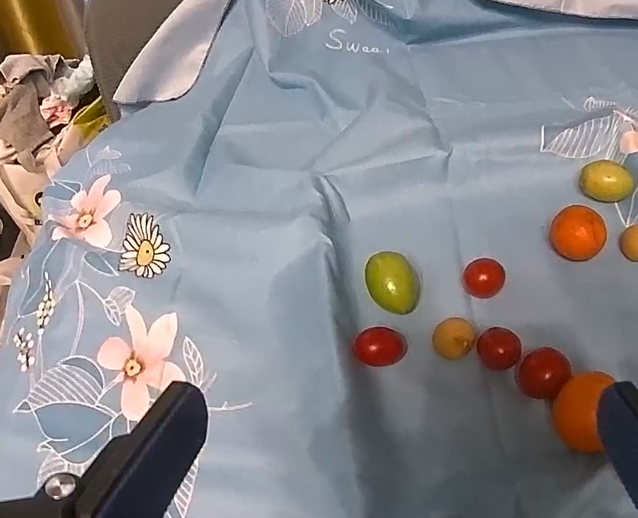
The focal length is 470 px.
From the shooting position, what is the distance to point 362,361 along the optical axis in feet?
0.952

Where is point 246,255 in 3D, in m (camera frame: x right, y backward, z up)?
(-0.056, -0.359, 0.003)

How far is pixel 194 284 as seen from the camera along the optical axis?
366 millimetres

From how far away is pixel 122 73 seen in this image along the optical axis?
0.600 metres

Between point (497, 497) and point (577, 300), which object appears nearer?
point (497, 497)

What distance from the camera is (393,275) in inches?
12.04

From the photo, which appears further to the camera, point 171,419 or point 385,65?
point 385,65

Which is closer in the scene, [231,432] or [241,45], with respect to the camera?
[231,432]

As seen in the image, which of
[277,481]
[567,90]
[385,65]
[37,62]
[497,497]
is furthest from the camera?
[37,62]

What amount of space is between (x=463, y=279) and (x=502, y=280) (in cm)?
3.1

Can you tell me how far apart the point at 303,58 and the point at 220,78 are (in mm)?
106

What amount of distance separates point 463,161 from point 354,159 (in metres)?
0.092

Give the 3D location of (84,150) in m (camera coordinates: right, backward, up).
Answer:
(-0.307, -0.538, 0.134)

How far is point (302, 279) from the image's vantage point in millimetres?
324

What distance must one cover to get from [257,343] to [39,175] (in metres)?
0.484

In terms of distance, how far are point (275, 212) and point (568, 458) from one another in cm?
27.1

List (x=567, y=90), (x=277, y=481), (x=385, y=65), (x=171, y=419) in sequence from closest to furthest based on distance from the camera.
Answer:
(x=171, y=419) → (x=277, y=481) → (x=567, y=90) → (x=385, y=65)

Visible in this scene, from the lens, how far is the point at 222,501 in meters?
0.253

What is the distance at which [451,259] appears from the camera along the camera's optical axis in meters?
0.336

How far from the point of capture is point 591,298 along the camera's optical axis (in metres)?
0.286

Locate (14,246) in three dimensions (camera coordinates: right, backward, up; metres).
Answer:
(-0.873, -1.126, 0.031)

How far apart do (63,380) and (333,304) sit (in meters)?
0.234

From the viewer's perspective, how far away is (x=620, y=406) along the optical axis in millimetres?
85
